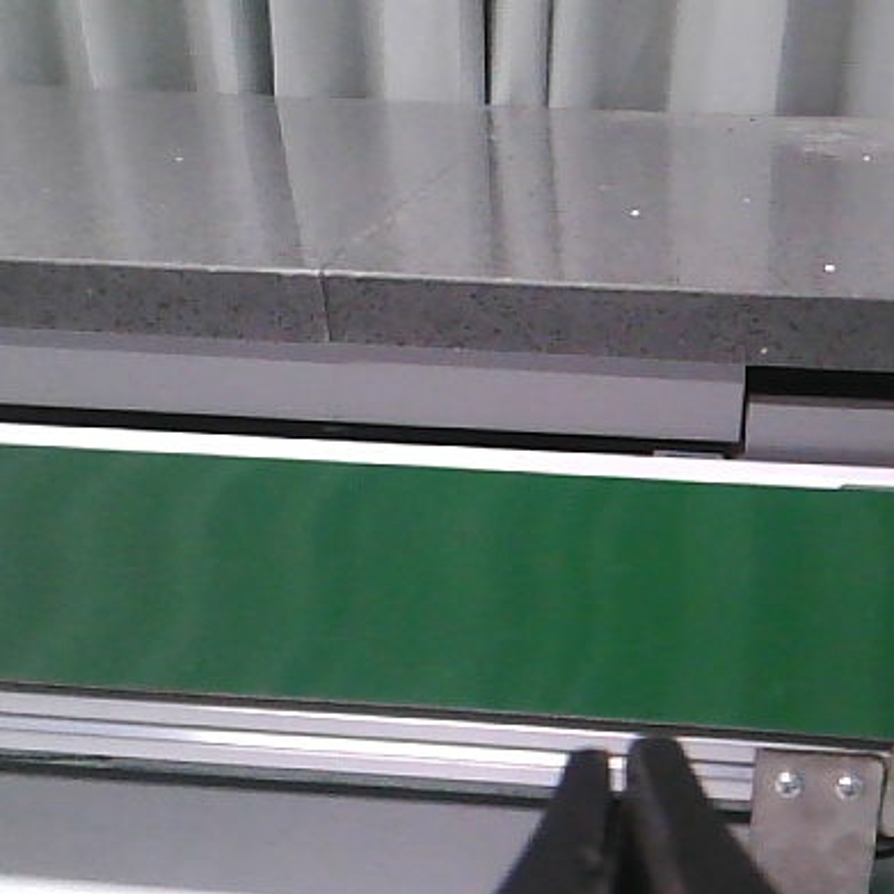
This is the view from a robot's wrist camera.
**The distance from the gripper fingertips to the metal bracket seen at (817, 799) is what, in inches? Answer in a sentence.**
The Euclidean distance from the gripper fingertips to the metal bracket seen at (817, 799) is 7.6 in.

